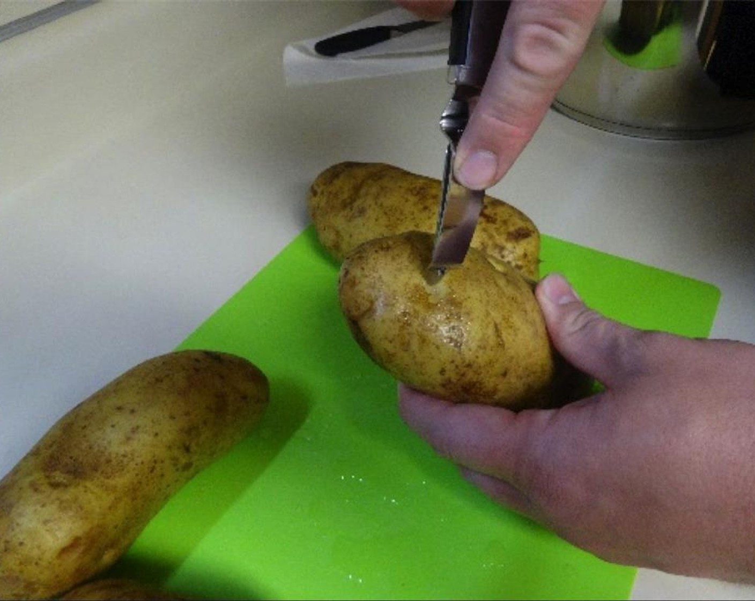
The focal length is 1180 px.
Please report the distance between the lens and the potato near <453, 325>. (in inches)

17.9 in from the camera.

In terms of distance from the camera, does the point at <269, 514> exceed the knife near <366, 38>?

no

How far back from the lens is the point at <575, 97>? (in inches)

Somewhere near 28.2 in.

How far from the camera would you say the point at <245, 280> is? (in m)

It's 0.590 m away.

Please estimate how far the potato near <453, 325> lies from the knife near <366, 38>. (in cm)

The distance is about 36.6 cm.

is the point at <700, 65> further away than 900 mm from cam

no

